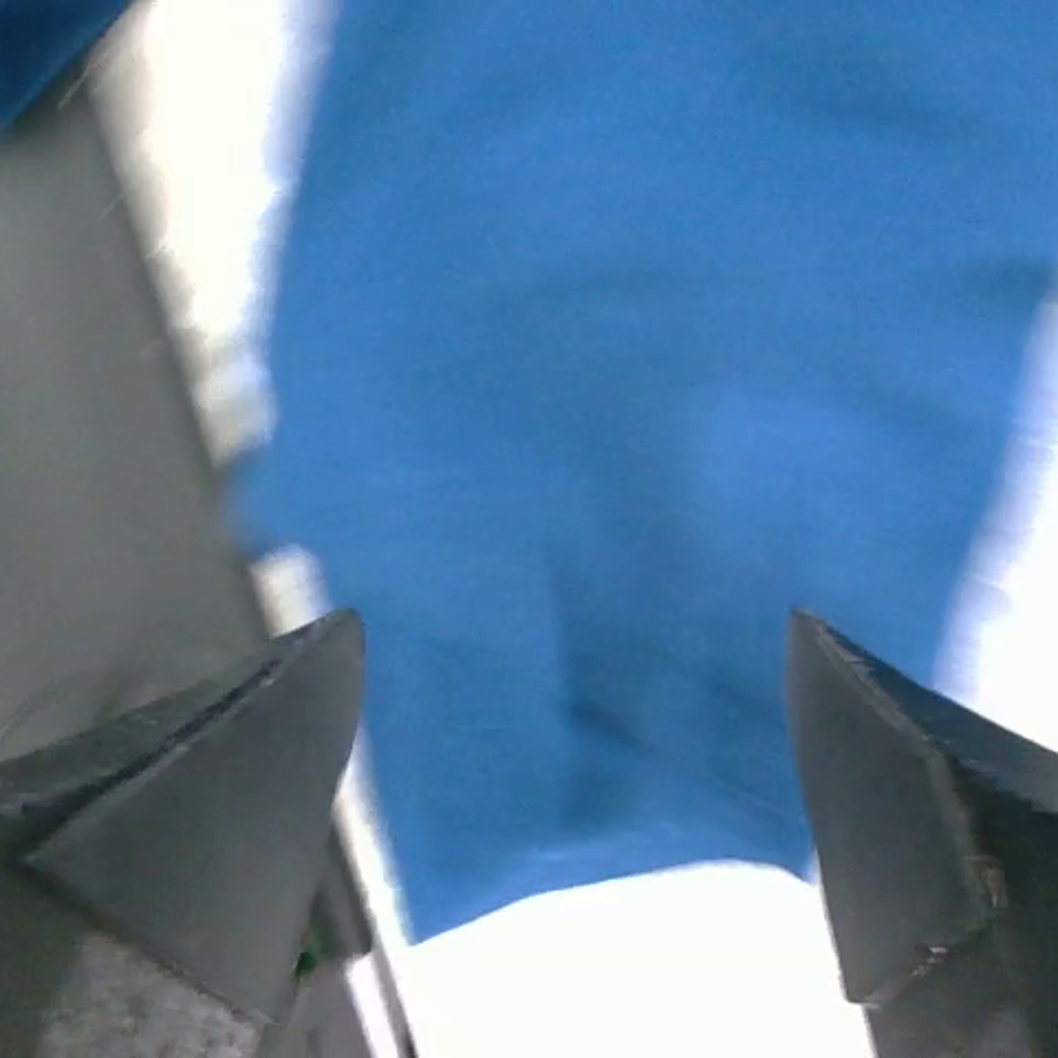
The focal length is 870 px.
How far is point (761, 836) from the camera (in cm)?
27.4
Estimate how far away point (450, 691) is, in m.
0.262
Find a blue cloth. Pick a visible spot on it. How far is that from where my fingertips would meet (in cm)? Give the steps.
Where the fingertips would meet: pixel (568, 632), depth ≈ 14.9 cm
Blue cloth: pixel (662, 287), depth ≈ 21.2 cm
Ahead = object depth − fingertip depth = 21.2 − 14.9 = 6.3 cm
Right of the fingertips ≈ 2.1 cm
Down from the fingertips ≈ -7.6 cm
Distance = √(ahead² + right² + down²) = √(6.3² + 2.1² + (-7.6)²) = 10.1 cm
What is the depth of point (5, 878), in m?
0.062
